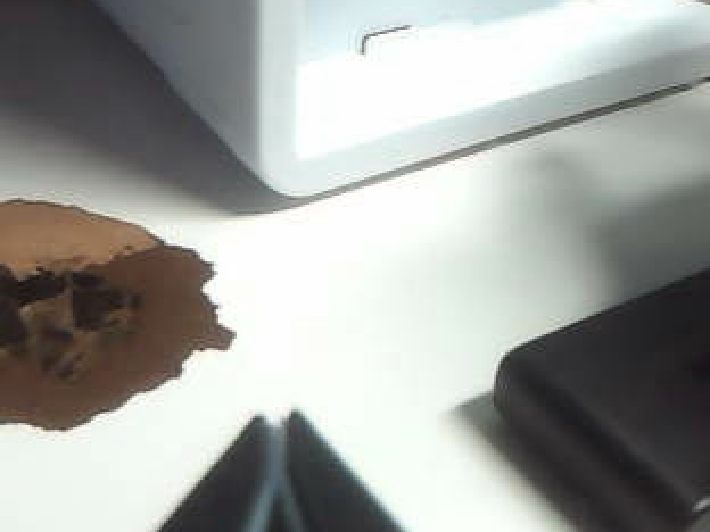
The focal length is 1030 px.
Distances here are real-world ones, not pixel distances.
1. Length of the straight line joining the spot at pixel 667,451 and the spot at pixel 481,328? Roughly is fine. Spell it out.
seven centimetres
2. What's the range from the camera to the spot at pixel 667,451? Roughly is fine. Spell it out.
twenty-one centimetres
3. Work out how far the spot at pixel 39,319 is from the camera's viewpoint. Roughly is fine. Spell it out.
twenty-six centimetres
4. How much depth separates the spot at pixel 481,328 from the spot at pixel 201,148? Roughly is fine. Spell it out.
six centimetres
5. which one is more distant the spot at pixel 654,430 or the spot at pixel 310,237
the spot at pixel 310,237
